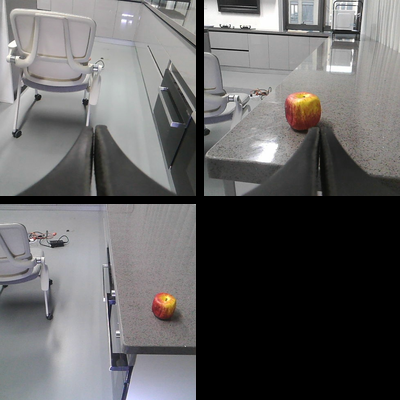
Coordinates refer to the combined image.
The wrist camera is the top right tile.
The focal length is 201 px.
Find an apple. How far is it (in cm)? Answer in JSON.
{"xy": [303, 110], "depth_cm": 36.6}
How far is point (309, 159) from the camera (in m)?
0.083
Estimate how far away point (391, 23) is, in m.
1.901
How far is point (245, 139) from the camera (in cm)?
35.9
